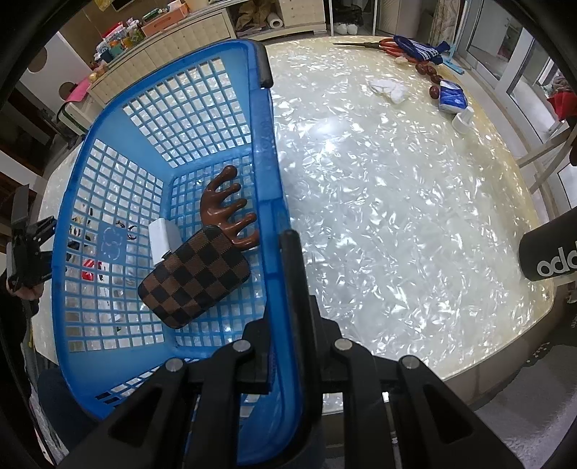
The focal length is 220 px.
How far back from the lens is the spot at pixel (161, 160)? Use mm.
219 millimetres
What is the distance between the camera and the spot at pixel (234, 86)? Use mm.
160 millimetres
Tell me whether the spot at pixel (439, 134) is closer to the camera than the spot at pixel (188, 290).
nope
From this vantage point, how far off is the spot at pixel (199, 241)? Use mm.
174 millimetres
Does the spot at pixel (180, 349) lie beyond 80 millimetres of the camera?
yep
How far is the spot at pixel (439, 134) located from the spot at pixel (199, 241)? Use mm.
314 millimetres
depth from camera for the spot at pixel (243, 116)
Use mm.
200 millimetres
